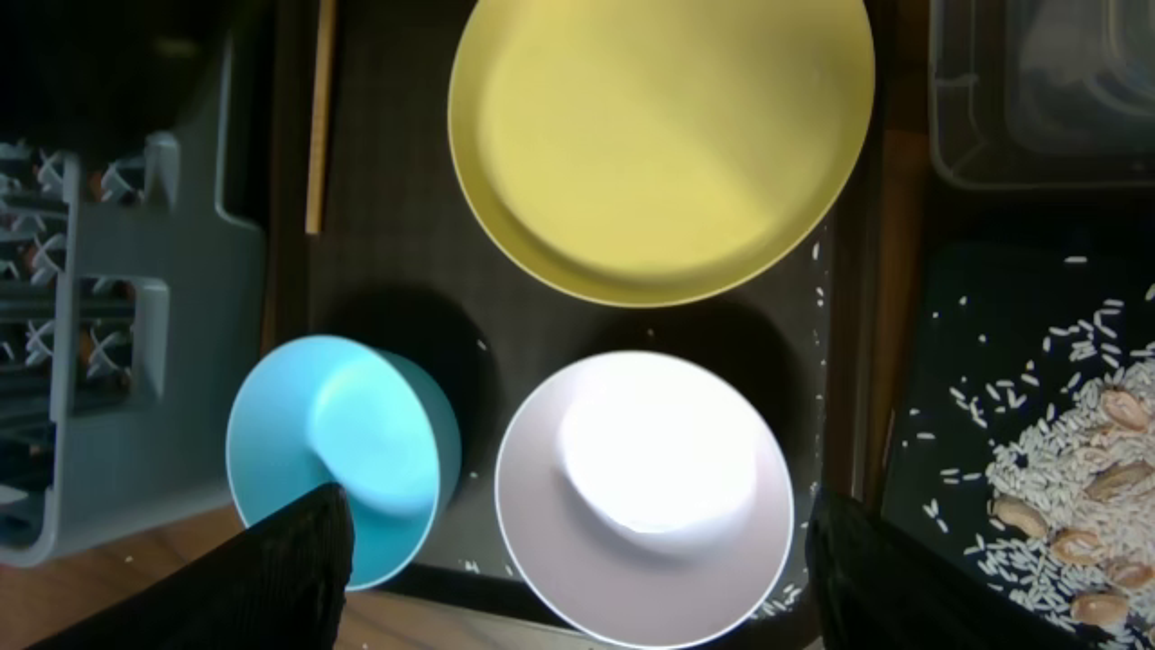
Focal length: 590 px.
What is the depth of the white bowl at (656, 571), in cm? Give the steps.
True size ≈ 12.2 cm
Edges: (497, 500), (791, 500)
Apparent size = 791 − 497 = 294 px
Depth = focal length × true size / apparent size = 590 × 12.2 / 294 = 24.5 cm
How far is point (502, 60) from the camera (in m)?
0.284
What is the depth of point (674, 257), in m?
0.267
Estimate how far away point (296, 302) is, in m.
0.327
